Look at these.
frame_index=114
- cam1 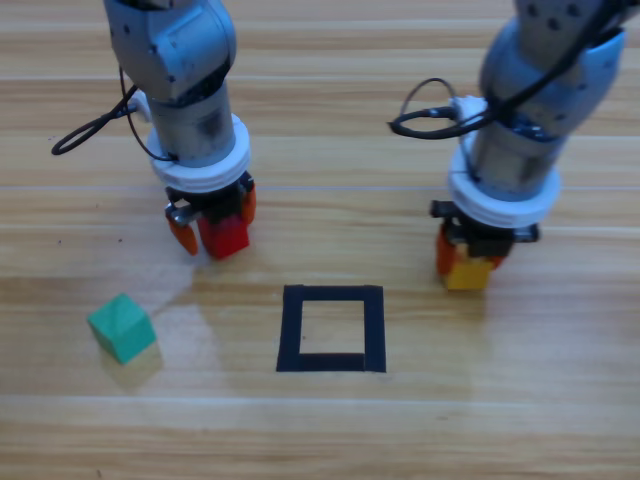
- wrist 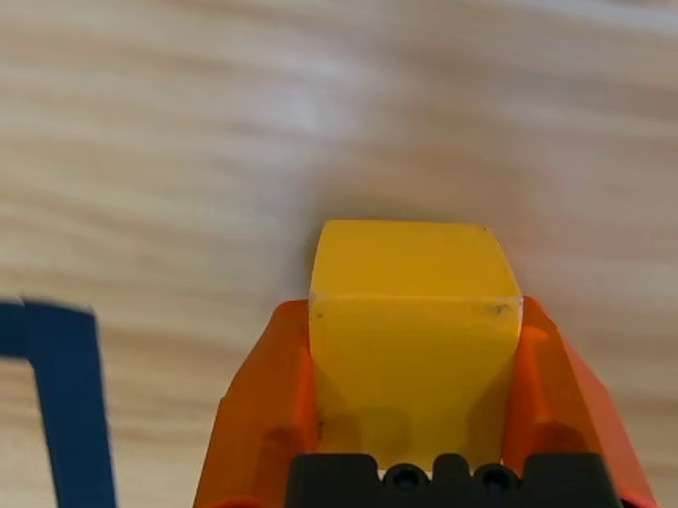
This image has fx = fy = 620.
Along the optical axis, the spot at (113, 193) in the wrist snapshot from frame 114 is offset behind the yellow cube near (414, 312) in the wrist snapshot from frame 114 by 4 cm.
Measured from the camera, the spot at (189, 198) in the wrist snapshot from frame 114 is 15 cm away.
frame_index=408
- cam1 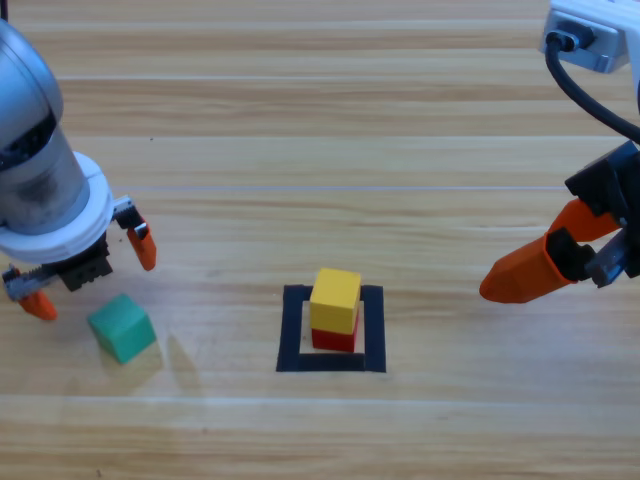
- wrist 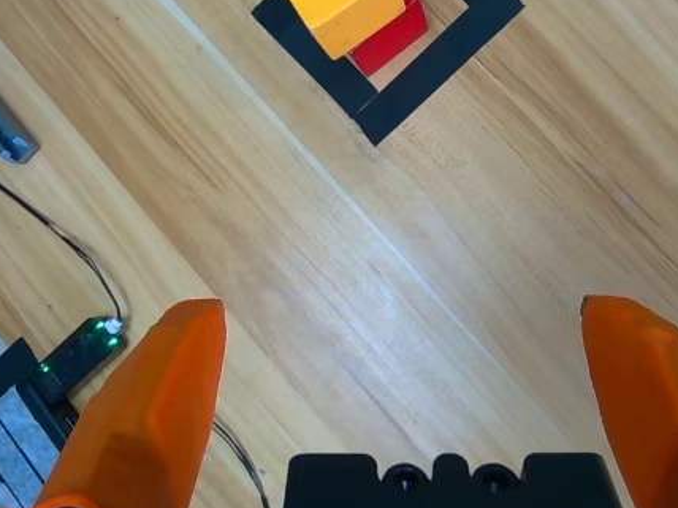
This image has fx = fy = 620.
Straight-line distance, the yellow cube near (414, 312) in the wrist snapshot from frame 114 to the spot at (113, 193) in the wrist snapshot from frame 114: 8 cm.
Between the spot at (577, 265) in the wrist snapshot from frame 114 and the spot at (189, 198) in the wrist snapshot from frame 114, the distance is 10 cm.
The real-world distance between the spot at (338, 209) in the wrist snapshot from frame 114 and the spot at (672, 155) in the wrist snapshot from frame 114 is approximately 8 cm.
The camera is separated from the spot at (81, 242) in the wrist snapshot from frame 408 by 37 cm.
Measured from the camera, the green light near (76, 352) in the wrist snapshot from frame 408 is 35 cm away.
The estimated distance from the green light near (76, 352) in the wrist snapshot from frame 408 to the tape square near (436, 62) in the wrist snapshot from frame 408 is 25 cm.
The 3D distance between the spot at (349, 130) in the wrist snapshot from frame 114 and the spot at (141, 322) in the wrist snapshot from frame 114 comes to 8 cm.
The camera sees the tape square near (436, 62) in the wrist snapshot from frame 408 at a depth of 32 cm.
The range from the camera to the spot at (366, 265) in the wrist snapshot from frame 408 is 33 cm.
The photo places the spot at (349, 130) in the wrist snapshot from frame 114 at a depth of 14 cm.
